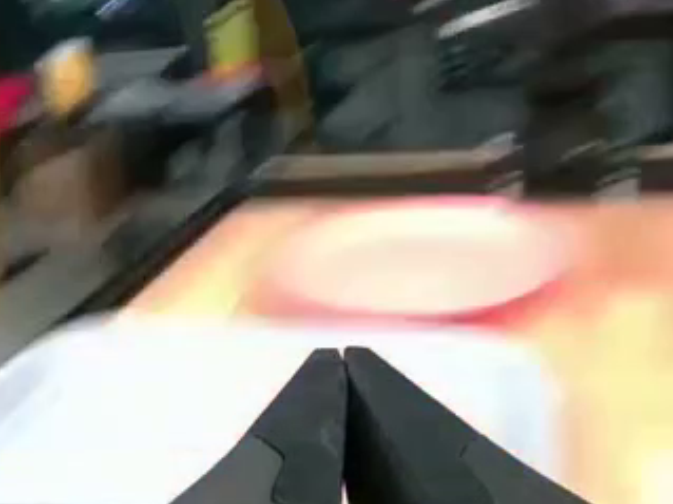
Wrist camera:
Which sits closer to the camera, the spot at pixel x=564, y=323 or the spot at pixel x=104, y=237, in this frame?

spot at pixel x=564, y=323

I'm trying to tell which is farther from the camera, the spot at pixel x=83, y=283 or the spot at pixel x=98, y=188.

spot at pixel x=98, y=188

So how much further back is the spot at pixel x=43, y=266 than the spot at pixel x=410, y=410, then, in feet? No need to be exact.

9

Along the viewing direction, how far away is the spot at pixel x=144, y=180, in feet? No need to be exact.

11

